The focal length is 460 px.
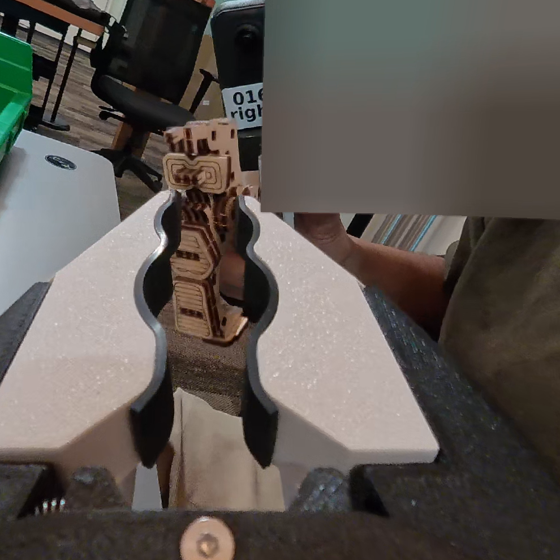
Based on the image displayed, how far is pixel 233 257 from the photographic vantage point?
16.9 cm

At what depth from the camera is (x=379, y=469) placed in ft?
0.22

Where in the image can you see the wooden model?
[201,244]

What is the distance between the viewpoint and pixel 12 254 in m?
0.29

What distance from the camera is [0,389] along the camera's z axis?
68 millimetres

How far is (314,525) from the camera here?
0.06 metres

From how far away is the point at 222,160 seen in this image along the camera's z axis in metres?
0.14

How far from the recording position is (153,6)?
2.15m
